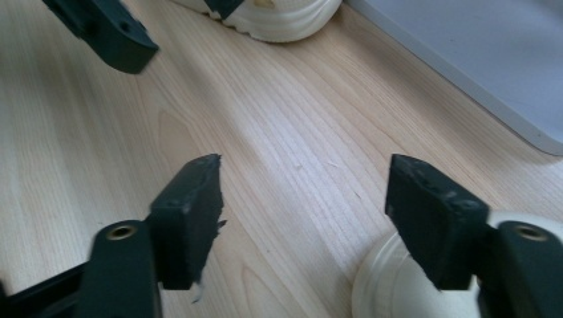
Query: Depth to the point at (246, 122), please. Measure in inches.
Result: 8.1 in
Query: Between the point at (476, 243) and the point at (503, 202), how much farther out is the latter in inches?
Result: 4.2 in
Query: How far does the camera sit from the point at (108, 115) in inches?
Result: 8.4 in
